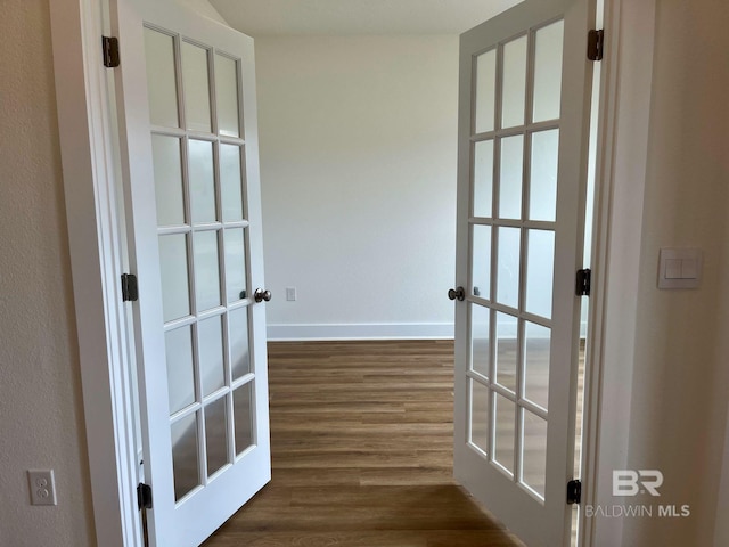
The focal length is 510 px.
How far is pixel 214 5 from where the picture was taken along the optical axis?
355 centimetres

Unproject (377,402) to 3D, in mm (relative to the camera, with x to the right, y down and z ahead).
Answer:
(85, 836, 3271)

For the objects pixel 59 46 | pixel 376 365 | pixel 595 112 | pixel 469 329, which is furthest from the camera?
pixel 376 365

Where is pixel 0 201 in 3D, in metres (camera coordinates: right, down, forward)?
(-1.08, -0.21, 1.50)

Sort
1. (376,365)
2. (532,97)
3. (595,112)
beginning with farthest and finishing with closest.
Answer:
(376,365) > (595,112) > (532,97)

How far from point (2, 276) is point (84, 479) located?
691 mm

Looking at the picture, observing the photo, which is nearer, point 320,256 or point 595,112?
point 595,112

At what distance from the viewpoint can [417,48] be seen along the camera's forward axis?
432 centimetres

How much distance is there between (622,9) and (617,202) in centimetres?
53

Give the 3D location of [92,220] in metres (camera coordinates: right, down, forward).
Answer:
(-0.79, -0.15, 1.48)

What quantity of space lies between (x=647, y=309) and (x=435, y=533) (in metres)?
1.20

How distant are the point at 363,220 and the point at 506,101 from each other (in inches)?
108

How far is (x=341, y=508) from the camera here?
2191 mm

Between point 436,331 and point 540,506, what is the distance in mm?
2863

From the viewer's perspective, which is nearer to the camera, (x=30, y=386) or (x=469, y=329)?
(x=30, y=386)

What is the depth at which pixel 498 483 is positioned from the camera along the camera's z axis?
2.03 metres

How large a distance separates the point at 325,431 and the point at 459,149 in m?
1.73

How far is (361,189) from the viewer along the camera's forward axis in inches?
178

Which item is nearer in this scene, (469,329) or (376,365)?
(469,329)

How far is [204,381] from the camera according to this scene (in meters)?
1.94

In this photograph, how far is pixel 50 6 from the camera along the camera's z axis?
1397 millimetres

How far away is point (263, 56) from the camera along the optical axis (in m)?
4.35

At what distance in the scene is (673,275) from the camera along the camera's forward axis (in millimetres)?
1529
